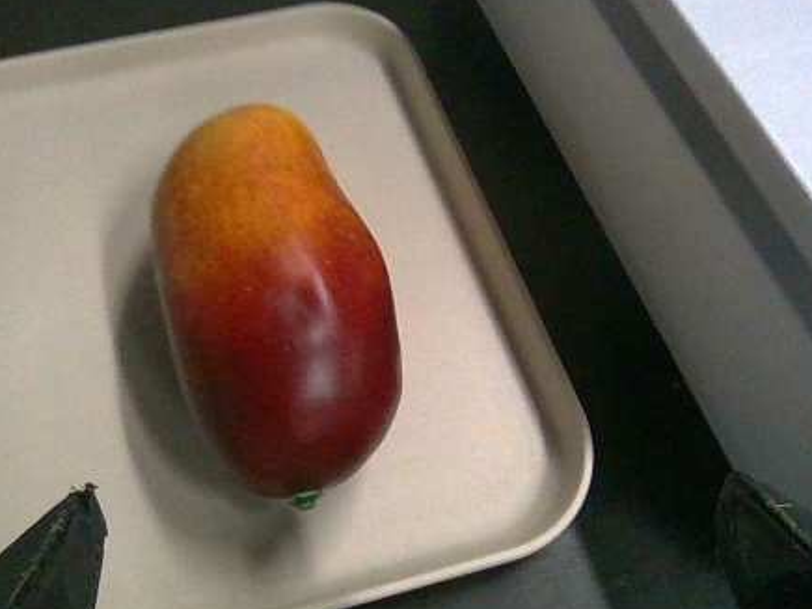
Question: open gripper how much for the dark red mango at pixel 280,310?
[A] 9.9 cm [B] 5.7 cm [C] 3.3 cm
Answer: B

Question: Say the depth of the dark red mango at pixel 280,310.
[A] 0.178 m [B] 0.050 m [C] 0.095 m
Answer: A

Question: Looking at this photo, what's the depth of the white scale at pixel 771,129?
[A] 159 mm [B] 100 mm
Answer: A

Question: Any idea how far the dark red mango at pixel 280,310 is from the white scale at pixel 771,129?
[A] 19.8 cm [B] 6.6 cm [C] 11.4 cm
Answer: C

